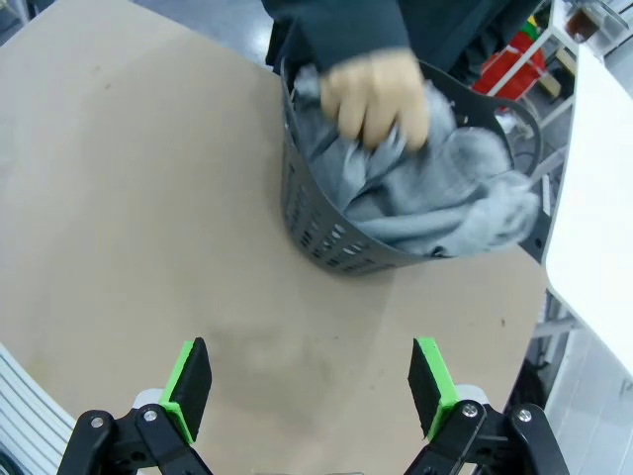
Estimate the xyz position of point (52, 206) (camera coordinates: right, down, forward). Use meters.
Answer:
(-0.371, -0.057, 0.405)

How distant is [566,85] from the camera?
192.0 cm

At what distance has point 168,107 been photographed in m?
0.485

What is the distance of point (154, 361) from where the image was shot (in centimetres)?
38.7

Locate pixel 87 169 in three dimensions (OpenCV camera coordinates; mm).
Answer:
(-328, -110, 431)

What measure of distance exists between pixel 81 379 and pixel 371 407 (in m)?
0.372

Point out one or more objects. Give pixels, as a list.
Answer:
- black mesh basket (322, 234)
- training pants (446, 197)

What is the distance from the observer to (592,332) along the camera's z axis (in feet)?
1.832

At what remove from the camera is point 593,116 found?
77.7cm

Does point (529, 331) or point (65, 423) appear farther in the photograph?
point (529, 331)

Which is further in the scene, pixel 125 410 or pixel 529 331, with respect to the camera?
pixel 529 331

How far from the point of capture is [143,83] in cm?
48.8

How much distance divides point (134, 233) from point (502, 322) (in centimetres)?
55.5

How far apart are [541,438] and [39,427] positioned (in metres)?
0.522

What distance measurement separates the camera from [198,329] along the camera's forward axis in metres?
0.411

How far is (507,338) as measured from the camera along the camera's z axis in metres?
0.502

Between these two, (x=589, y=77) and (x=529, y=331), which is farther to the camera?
(x=589, y=77)

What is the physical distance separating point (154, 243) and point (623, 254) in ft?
3.179
